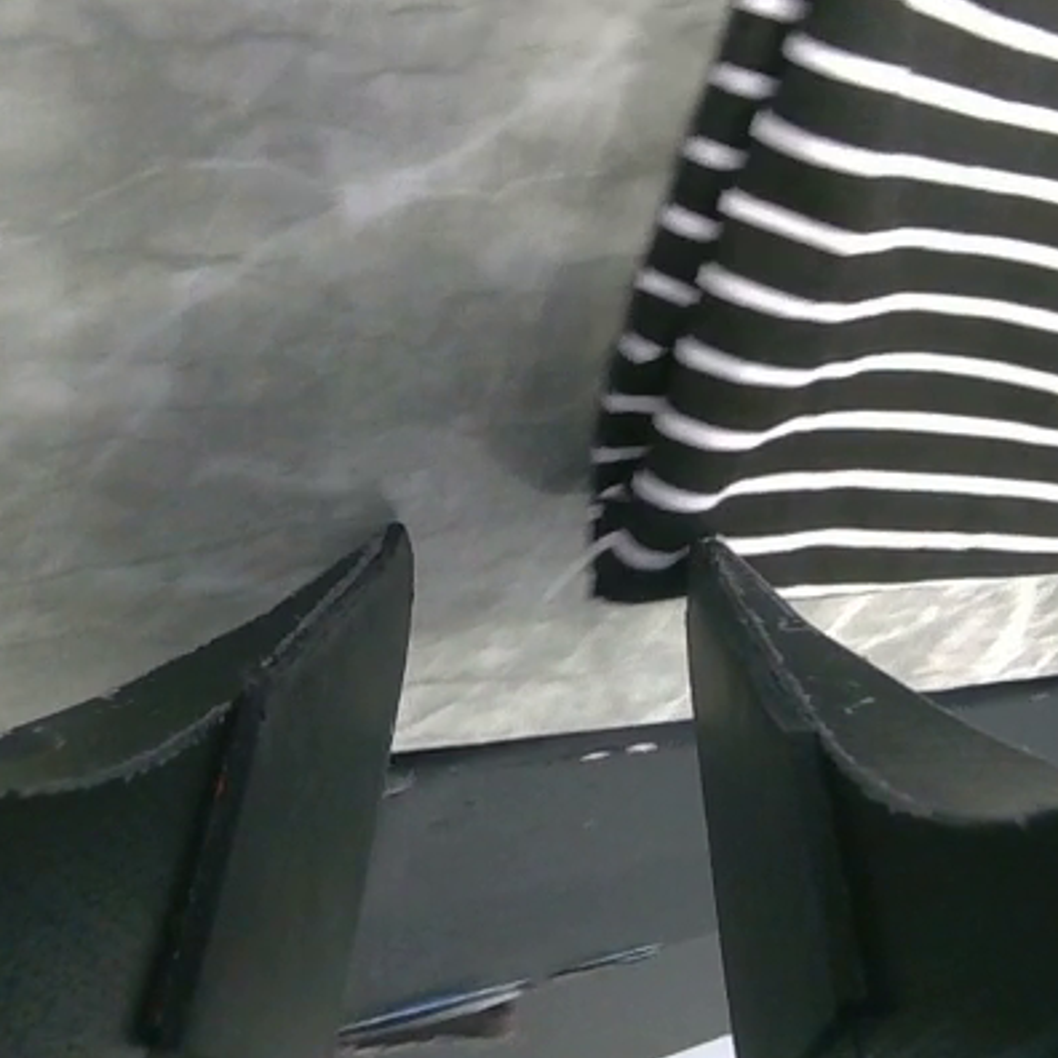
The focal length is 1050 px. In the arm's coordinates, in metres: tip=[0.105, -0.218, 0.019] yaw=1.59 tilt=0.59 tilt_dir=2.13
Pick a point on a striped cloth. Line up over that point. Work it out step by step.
Striped cloth: at (1051, 236)
Where the gripper would land: (509, 510)
Gap right in the picture: about 0.095 m
Gap up in the picture: about 0.029 m
Picture right, in the arm's axes = (cos(yaw), sin(yaw)) = (cos(1.59), sin(1.59)) = (-0.019, 1.000)
Picture up, in the arm's axes = (-sin(yaw), cos(yaw)) = (-1.000, -0.019)
Move = gap right * picture right + gap up * picture up = 0.095 * (-0.019, 1.000) + 0.029 * (-1.000, -0.019) = (-0.031, 0.094) m
Goal = tip + move = (0.105, -0.218) + (-0.031, 0.094) = (0.074, -0.124) m
Length of the move = sqrt((-0.031)^2 + 0.094^2) = 0.099 m
Already lined up (within 0.02 m)? 0.099 >= 0.02, so no
